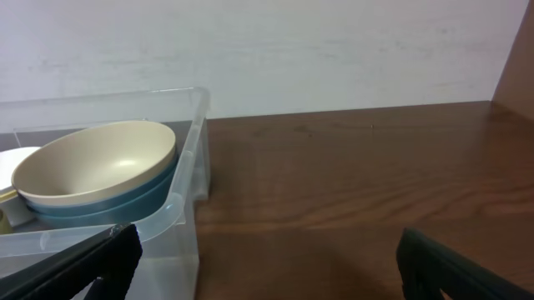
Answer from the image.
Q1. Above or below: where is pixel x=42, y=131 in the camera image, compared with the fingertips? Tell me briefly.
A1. In the camera image, pixel x=42, y=131 is above the fingertips.

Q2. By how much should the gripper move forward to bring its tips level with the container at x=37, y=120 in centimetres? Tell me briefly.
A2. 29.3 cm along the approach axis.

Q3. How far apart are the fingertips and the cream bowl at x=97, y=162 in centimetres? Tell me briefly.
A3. approx 34.4 cm

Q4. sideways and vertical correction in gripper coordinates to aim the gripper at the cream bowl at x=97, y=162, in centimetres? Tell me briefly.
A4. You'd move 22.4 cm to the left and 9.4 cm down.

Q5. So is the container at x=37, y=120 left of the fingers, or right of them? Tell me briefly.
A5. Left, I think.

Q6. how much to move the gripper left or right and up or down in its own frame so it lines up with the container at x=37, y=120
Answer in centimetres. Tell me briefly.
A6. Shift 32.8 cm to the left and 5.1 cm down.

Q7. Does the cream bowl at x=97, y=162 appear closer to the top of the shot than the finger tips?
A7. Yes.

